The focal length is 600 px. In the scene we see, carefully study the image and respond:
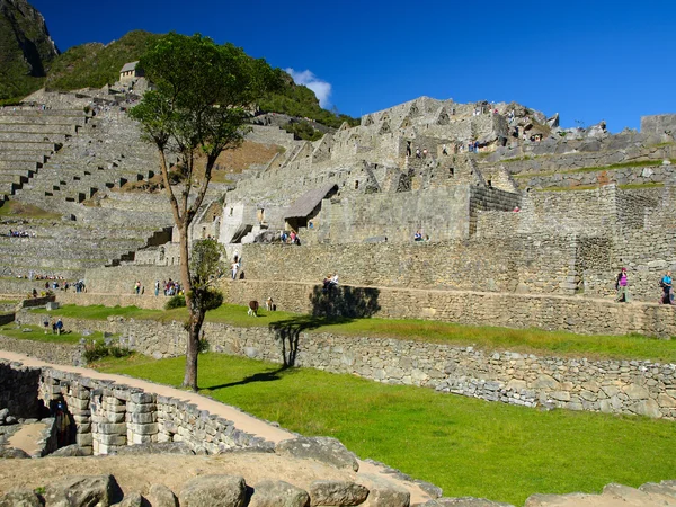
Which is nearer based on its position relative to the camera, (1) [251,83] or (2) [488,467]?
(2) [488,467]

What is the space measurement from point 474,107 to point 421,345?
40.2 meters

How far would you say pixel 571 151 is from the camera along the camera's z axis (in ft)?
109

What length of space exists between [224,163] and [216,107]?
58.3 meters

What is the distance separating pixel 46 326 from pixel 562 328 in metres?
31.9

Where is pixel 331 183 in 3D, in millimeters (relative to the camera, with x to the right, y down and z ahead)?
(-382, -4342, 36938)

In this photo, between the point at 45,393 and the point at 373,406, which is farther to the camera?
the point at 45,393

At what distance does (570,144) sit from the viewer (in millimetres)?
33938

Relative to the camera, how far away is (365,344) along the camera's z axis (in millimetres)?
18047

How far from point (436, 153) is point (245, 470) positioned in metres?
35.9

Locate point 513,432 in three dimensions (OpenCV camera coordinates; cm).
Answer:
(345, 351, 1179)

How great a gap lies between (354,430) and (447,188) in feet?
52.7

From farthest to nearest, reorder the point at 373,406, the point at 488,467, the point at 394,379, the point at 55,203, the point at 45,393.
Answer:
the point at 55,203
the point at 45,393
the point at 394,379
the point at 373,406
the point at 488,467

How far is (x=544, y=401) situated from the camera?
44.7 ft

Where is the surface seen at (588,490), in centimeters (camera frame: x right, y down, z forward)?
(370, 350, 884)

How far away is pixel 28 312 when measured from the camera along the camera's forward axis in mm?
40375

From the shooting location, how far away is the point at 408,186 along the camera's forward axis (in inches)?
1289

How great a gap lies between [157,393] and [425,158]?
1086 inches

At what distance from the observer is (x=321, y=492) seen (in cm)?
664

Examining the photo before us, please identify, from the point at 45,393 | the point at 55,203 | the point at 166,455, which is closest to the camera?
the point at 166,455

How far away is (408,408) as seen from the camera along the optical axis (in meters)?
14.1

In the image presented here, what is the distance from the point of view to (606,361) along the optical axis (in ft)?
42.6
